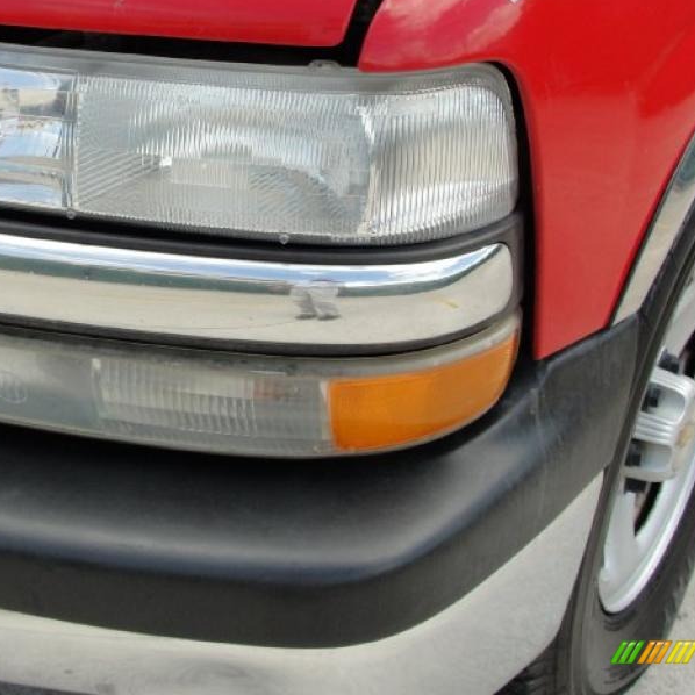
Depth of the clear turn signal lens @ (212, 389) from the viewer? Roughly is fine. About 4 feet
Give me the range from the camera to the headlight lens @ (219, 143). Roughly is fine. About 4 feet
